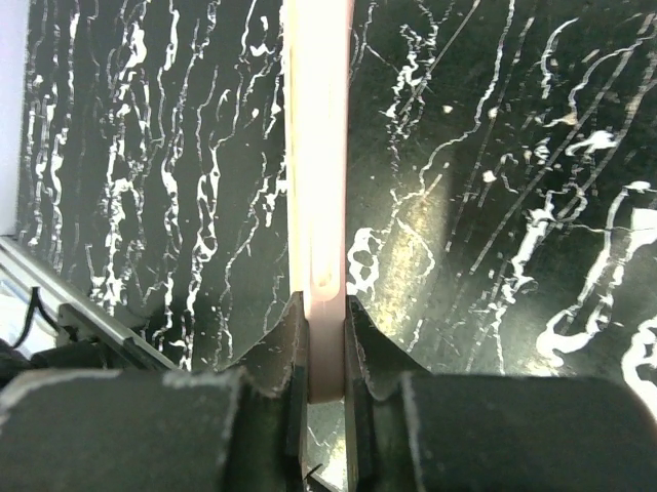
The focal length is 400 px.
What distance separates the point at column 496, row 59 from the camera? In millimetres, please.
226
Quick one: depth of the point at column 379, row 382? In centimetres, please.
7.2
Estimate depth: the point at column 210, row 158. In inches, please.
13.8
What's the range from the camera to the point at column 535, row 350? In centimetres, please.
22.8
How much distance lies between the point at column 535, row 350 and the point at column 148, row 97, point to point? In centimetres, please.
39.5
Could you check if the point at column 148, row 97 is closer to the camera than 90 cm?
Yes.
